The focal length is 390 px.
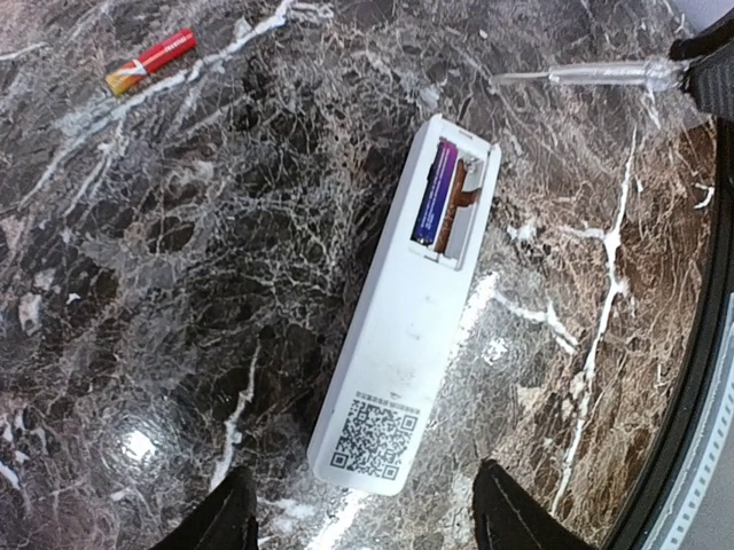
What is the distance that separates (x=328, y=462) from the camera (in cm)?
12.4

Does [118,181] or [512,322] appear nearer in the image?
[118,181]

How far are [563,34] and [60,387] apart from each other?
1.133 feet

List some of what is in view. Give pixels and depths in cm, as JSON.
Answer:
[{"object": "red battery", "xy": [153, 60], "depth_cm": 13.5}, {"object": "white remote", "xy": [401, 332], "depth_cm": 13.5}]

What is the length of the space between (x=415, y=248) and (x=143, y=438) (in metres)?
0.127

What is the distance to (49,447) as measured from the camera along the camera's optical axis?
4.56 inches

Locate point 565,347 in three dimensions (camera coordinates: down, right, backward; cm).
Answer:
(3.6, 10.6, -17.8)

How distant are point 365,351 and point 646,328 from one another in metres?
0.188

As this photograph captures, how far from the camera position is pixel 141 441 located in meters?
0.127

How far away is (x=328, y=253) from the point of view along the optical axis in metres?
0.153

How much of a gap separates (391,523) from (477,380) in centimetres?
7.4

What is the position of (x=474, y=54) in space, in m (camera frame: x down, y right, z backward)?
(-0.121, 0.064, -0.185)

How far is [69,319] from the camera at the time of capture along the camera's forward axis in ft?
0.410

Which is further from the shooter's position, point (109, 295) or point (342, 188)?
point (342, 188)

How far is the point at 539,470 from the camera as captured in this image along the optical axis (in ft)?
0.550

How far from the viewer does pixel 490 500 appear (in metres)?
0.071

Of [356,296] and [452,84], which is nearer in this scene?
[356,296]

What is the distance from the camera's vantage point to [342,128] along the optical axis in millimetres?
161
